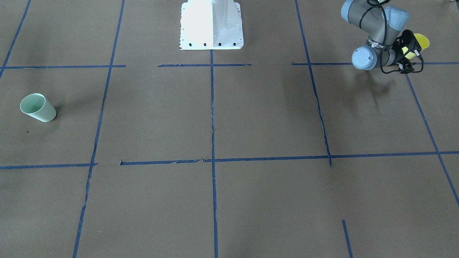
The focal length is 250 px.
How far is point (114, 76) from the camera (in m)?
0.956
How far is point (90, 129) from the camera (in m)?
0.859
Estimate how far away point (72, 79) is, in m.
0.937
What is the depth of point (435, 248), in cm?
75.0
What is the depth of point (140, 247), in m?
0.719
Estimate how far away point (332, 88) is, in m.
0.976
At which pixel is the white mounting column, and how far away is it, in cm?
(205, 24), 100.4 cm
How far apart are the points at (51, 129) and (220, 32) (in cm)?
73.2
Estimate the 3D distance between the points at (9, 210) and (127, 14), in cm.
85.1
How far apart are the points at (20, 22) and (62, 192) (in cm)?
77.4
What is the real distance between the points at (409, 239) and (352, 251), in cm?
18.5
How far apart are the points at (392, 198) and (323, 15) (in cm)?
82.6
